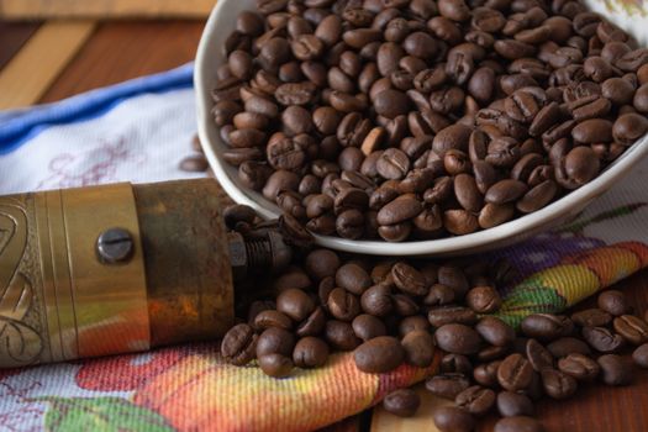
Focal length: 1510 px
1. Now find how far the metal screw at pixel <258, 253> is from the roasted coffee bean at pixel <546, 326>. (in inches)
About 2.5in, straight-line.
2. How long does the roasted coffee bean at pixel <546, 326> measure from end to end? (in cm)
I'd put the roasted coffee bean at pixel <546, 326> at 1.1cm.
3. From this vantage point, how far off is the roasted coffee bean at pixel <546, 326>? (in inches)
Depth: 12.2in.
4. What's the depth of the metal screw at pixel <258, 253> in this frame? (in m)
0.322m from the camera.
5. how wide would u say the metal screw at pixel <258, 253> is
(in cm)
It's about 0.7cm across.
